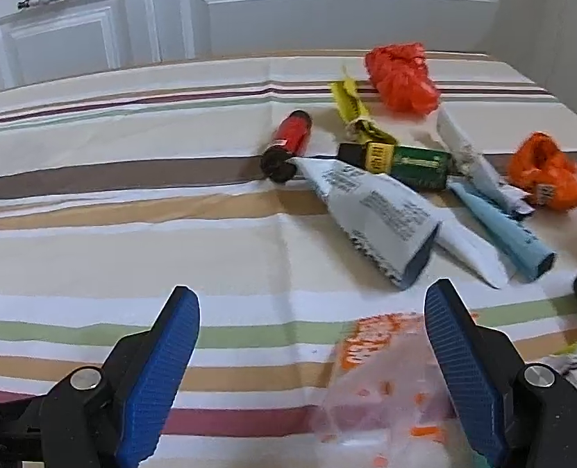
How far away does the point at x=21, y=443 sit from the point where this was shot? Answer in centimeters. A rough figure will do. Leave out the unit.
6
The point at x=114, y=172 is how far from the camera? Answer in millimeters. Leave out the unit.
279
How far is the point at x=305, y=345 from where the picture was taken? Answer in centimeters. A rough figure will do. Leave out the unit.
17
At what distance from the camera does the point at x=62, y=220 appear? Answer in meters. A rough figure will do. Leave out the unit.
0.24
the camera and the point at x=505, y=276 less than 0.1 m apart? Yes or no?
No
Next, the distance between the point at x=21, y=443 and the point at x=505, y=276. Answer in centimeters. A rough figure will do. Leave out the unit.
21
